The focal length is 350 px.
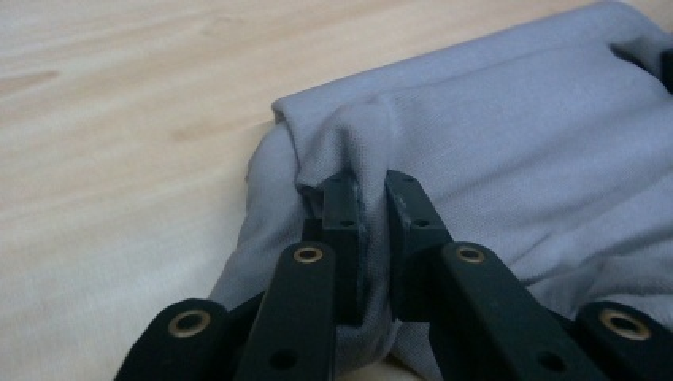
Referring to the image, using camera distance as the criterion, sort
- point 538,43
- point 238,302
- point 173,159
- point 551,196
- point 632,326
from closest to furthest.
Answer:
point 632,326, point 238,302, point 551,196, point 173,159, point 538,43

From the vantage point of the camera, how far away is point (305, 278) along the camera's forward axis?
2.56 inches

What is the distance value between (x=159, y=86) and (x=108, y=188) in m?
0.051

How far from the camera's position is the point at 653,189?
12.1cm

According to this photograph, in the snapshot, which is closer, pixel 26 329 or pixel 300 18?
pixel 26 329

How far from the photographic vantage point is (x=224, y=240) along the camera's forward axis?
119mm

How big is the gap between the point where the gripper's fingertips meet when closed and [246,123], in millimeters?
66

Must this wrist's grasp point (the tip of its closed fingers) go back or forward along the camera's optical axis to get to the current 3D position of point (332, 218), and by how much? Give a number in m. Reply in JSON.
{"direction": "back", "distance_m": 0.032}

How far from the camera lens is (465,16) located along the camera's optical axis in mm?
189

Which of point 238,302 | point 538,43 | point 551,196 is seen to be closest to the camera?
point 238,302

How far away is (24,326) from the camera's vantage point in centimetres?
10.2

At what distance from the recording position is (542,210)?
10.8cm

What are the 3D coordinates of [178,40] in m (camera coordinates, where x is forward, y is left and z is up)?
(0.164, 0.076, 0.072)

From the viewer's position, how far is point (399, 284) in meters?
0.080

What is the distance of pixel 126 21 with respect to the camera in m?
0.168

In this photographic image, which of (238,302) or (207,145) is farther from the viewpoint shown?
(207,145)

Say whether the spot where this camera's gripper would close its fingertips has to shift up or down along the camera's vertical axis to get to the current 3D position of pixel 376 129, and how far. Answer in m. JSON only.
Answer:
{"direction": "up", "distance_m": 0.026}

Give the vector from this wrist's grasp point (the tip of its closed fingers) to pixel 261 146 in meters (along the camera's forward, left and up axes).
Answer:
(0.001, 0.035, 0.022)

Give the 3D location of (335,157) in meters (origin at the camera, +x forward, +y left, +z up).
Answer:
(0.102, 0.000, 0.010)

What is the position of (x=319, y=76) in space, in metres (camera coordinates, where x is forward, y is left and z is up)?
(0.159, 0.008, 0.053)

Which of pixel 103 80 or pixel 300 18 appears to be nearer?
pixel 103 80

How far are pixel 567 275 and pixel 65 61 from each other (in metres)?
0.212

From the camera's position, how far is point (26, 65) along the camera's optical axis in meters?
0.150

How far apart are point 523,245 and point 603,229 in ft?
0.096

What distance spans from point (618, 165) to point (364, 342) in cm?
11.2

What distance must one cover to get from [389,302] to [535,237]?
0.179ft

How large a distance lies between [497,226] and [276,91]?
10.5 cm
